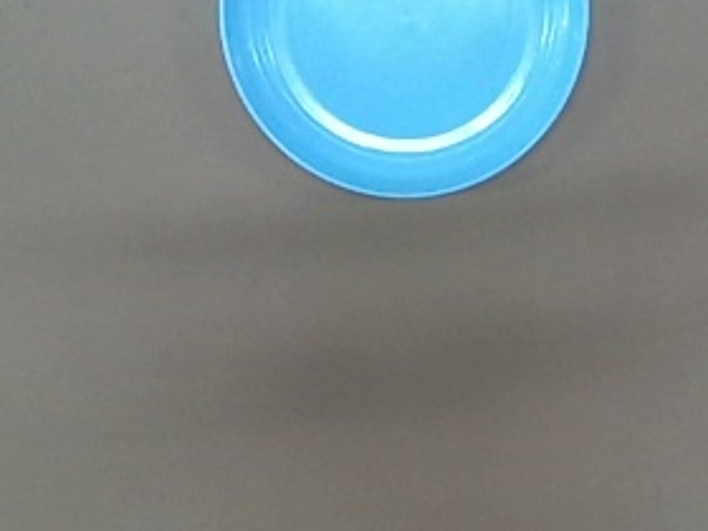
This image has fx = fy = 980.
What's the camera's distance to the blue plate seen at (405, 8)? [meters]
0.536 meters.
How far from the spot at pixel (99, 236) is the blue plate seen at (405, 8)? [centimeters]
22.1 centimeters.
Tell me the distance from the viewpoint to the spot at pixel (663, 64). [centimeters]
53.8 centimeters.
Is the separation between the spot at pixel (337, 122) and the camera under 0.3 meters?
No.
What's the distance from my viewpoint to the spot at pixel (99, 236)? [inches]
23.0 inches.
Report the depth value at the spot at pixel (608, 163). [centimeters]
55.4 centimeters.
